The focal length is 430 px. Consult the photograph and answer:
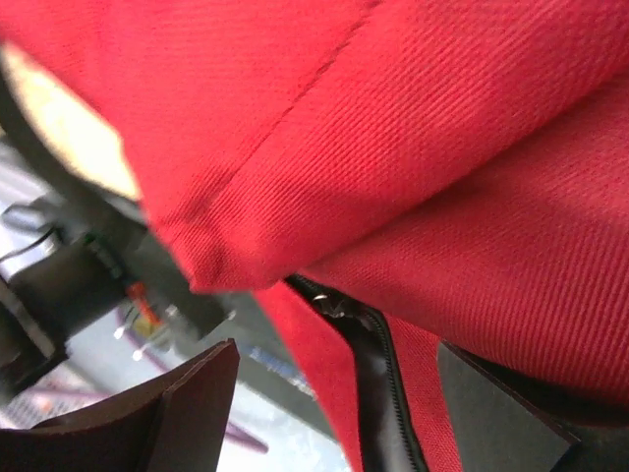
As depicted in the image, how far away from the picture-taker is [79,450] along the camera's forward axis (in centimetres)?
5.9

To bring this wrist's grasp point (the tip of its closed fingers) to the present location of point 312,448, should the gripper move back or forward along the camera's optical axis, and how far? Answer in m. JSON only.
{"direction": "forward", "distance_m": 0.186}

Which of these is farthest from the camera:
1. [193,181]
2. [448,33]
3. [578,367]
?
[193,181]

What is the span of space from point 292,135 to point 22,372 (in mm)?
293

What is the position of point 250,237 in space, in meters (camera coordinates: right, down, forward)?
(-0.014, 0.000, 0.098)

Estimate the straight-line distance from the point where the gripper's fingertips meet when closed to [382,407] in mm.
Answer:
43

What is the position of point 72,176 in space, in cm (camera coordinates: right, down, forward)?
(-18.7, -4.6, 34.3)

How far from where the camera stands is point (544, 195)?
2.78 inches

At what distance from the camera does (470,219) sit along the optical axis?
3.23 inches

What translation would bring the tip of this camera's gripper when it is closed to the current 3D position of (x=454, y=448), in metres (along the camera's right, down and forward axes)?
(0.041, 0.037, 0.001)

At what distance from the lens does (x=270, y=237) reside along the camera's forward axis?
0.312ft

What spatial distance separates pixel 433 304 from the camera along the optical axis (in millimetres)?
96

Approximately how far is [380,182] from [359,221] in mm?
13

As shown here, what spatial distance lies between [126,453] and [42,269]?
0.978 feet

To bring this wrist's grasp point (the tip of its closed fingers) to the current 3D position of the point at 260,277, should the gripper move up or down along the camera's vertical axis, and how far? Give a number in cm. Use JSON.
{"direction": "up", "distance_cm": 2.7}

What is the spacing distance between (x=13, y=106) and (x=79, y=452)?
14.08 inches

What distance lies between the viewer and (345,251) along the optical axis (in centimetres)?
10.4

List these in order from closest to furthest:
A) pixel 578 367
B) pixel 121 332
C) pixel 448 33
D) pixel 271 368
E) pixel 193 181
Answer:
pixel 448 33 → pixel 578 367 → pixel 193 181 → pixel 271 368 → pixel 121 332

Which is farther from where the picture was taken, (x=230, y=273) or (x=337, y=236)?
(x=230, y=273)

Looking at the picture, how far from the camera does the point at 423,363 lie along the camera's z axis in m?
0.145

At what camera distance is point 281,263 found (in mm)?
103

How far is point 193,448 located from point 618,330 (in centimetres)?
9.4

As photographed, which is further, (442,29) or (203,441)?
(203,441)

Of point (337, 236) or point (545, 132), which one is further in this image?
point (337, 236)

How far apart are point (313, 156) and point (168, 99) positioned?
0.132ft

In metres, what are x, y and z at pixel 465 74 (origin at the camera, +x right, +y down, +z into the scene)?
(0.021, -0.022, 0.057)

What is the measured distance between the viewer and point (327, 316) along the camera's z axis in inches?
6.87
